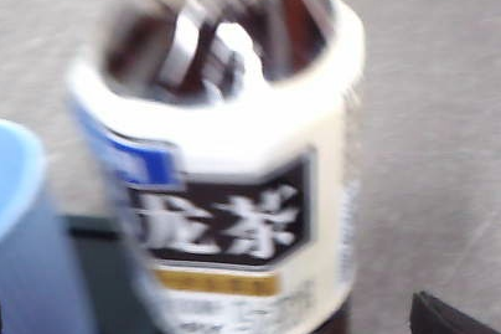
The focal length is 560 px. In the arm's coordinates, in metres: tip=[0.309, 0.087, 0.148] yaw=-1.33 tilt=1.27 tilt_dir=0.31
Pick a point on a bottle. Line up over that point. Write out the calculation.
Bottle: at (215, 90)
Where the gripper would land: (209, 312)
Error right in the picture ≈ 0.012 m
Error up in the picture ≈ 0.006 m
Picture right, in the arm's axes = (cos(yaw), sin(yaw)) = (cos(-1.33), sin(-1.33)) = (0.238, -0.971)
Picture up, in the arm's axes = (-sin(yaw), cos(yaw)) = (0.971, 0.238)
Move = error right * picture right + error up * picture up = 0.012 * (0.238, -0.971) + 0.006 * (0.971, 0.238) = (0.009, -0.010) m
New position = tip + move = (0.309, 0.087) + (0.009, -0.010) = (0.318, 0.077) m
Length of the move = sqrt(0.009^2 + (-0.010)^2) = 0.013 m
Lined up before moving (within 0.02 m)? 0.013 < 0.02, so yes
